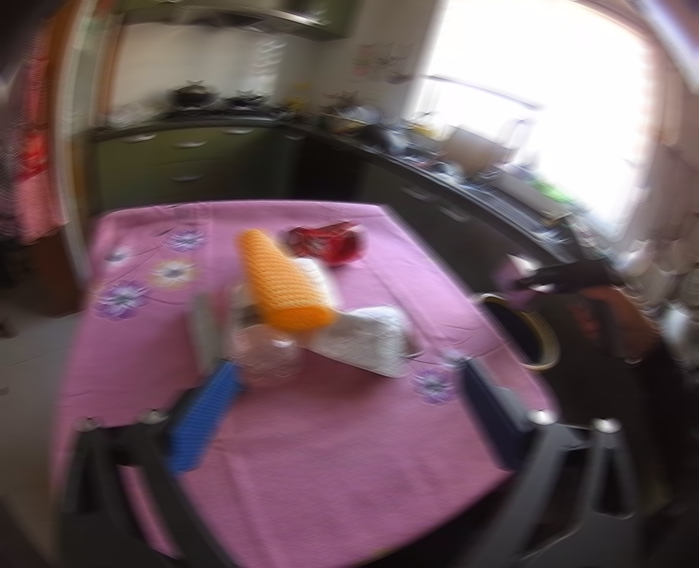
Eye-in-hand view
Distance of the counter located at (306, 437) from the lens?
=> 19.6 cm
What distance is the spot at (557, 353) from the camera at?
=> 64.9 cm
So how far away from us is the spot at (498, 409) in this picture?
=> 7.4 cm
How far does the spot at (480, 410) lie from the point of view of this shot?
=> 8.6 cm
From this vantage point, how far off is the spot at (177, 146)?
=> 118.4 cm
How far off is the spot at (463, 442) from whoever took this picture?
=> 21.6 cm
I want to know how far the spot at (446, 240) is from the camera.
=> 90.4 cm
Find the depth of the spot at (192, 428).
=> 6.8 cm
